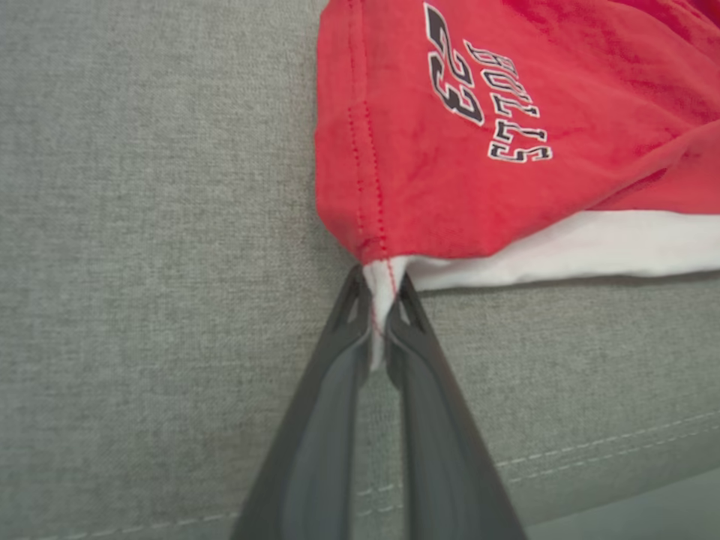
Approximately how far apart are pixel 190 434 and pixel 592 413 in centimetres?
11.7

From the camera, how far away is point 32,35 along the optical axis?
0.11 metres

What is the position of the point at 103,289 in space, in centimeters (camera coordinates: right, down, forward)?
(-6.3, 0.5, 9.1)

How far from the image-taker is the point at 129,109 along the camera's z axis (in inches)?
4.23

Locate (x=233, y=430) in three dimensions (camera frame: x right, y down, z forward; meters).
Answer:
(-0.030, 0.039, 0.089)

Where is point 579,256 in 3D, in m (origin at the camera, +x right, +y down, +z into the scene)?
(0.076, -0.005, 0.125)

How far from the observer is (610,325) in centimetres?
12.2

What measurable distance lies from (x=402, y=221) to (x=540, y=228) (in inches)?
2.16

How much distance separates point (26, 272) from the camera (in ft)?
0.29

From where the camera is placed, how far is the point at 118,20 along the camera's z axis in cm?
12.0

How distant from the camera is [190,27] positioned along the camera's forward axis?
0.410ft

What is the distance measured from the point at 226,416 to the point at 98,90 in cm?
10.3

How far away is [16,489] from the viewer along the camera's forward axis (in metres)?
0.08

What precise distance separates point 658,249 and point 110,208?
0.18 m

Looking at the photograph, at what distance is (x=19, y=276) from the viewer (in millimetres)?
87

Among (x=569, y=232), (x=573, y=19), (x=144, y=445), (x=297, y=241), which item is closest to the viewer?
(x=144, y=445)

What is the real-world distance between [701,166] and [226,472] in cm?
21.2

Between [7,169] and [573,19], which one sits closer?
[7,169]

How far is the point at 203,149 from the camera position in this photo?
0.11 meters

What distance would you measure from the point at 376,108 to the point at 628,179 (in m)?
0.10

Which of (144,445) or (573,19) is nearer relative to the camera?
(144,445)

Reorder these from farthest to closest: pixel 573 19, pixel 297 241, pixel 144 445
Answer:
pixel 573 19 > pixel 297 241 > pixel 144 445
